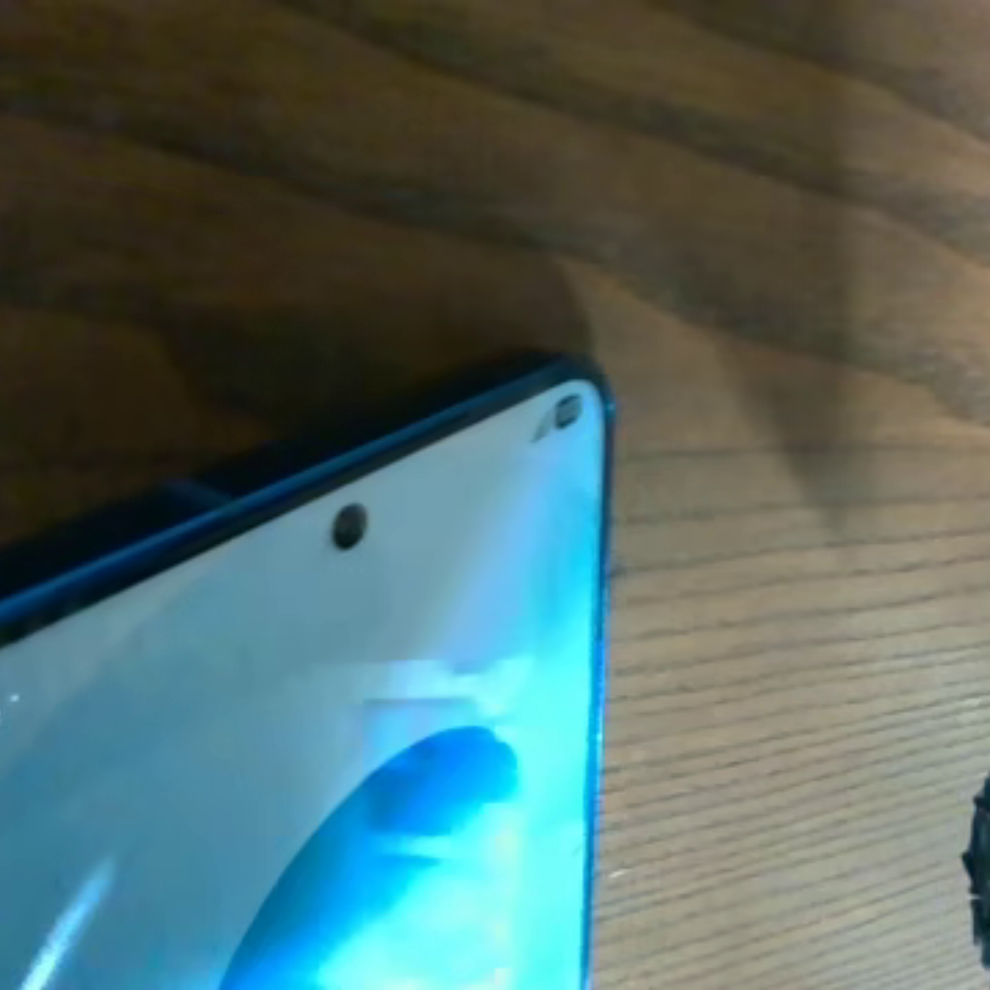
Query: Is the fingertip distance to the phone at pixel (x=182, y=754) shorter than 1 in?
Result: no
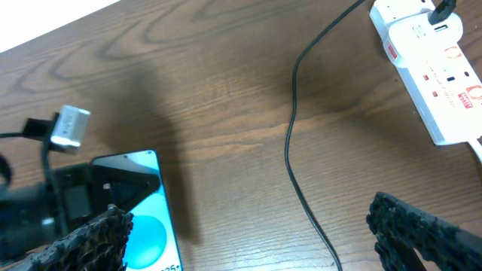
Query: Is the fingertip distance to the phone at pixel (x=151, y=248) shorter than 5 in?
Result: no
